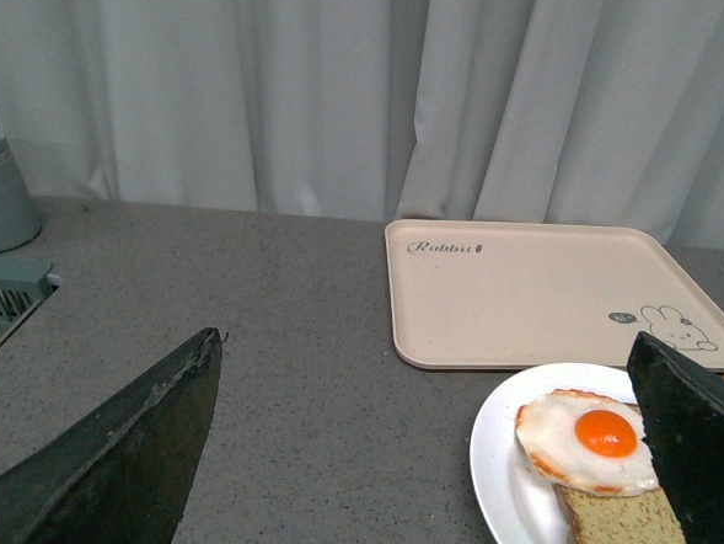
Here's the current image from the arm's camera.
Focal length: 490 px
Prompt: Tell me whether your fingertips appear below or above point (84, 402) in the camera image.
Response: Above.

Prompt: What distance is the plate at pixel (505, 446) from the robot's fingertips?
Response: 316 millimeters.

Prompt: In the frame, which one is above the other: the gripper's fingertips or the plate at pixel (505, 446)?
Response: The gripper's fingertips.

